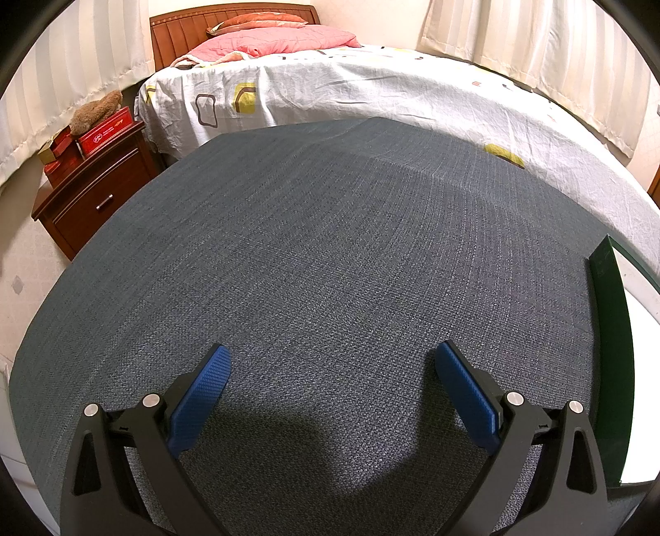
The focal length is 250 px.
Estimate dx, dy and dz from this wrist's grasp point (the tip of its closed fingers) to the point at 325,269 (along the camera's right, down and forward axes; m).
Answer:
(-0.004, -0.038, 0.013)

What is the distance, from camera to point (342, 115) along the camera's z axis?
1.298 feet

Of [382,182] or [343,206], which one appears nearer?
[343,206]

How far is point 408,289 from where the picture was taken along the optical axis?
0.445ft

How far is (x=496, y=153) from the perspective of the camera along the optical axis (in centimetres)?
30.7

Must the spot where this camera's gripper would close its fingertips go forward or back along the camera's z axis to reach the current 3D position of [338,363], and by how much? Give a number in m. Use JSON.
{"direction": "back", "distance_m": 0.020}

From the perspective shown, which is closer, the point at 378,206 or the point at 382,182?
the point at 378,206

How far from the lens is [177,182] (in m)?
0.208

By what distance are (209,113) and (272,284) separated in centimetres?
66.8

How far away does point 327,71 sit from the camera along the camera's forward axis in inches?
14.42

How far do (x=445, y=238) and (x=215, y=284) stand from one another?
0.498ft

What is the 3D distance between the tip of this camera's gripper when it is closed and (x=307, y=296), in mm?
27

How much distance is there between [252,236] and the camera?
159 mm

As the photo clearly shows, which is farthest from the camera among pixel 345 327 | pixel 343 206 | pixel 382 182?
pixel 382 182

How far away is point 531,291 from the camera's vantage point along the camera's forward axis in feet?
0.440

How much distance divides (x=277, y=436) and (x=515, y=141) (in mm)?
468

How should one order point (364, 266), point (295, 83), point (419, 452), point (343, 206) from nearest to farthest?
point (419, 452), point (364, 266), point (343, 206), point (295, 83)

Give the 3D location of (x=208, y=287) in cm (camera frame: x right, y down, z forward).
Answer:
(-7.2, 0.7, 13.5)

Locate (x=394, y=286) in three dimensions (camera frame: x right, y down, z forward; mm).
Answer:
(34, 6, 137)

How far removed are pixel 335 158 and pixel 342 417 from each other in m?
0.218

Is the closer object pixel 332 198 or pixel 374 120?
pixel 332 198

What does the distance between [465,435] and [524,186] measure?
29.8 cm

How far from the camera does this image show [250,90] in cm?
44.3

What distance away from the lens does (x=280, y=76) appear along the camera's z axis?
0.403 metres

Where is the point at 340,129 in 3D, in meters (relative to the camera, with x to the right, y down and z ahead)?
(0.009, -0.188, 0.287)

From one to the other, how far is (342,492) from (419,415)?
0.158ft

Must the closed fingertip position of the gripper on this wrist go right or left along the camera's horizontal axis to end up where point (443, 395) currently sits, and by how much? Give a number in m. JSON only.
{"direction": "right", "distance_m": 0.052}
